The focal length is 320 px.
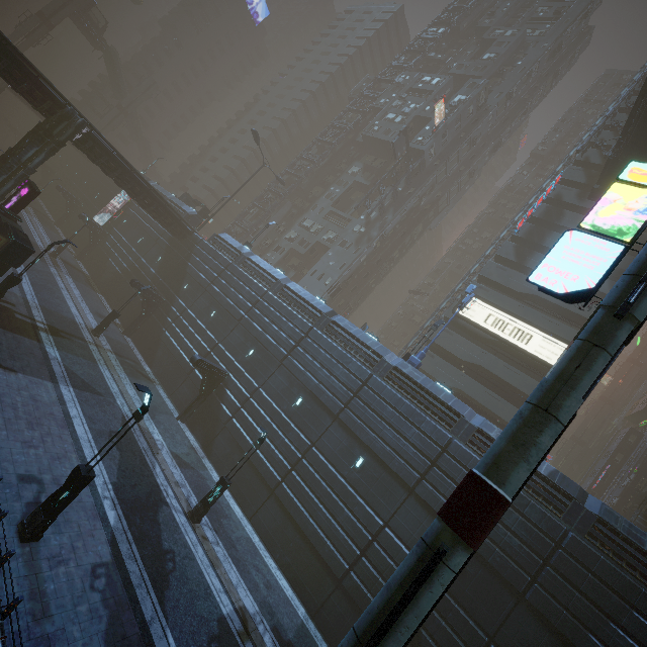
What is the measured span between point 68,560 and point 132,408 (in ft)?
37.6

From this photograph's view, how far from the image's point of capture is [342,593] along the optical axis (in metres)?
16.8

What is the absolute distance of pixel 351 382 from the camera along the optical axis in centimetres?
2148

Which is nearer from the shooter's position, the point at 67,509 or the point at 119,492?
the point at 67,509

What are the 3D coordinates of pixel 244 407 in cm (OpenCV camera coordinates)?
(-576, 613, 2348)

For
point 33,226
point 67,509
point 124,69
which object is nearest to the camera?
point 67,509

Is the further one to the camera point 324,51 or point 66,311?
point 324,51

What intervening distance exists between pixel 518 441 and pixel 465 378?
25.9 m

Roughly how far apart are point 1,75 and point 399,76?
5444cm

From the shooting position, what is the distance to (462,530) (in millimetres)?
5895

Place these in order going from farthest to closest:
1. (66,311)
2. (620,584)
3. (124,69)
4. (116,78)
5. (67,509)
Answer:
(124,69)
(116,78)
(66,311)
(620,584)
(67,509)

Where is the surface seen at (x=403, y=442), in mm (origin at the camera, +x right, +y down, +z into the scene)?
(4662, 6891, 18766)

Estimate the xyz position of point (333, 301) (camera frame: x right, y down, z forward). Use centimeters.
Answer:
(137, -310, 4609)

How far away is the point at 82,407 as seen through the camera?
55.9ft

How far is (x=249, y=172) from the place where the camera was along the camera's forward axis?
2712 inches

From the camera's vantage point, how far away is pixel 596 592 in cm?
1364

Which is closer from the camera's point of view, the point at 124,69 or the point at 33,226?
the point at 33,226

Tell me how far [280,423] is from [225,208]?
59.9 meters

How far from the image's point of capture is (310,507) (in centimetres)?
1891

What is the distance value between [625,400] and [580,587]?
6423 cm

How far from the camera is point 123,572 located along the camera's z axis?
443 inches

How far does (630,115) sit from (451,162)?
24.1 metres

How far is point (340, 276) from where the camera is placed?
1743 inches
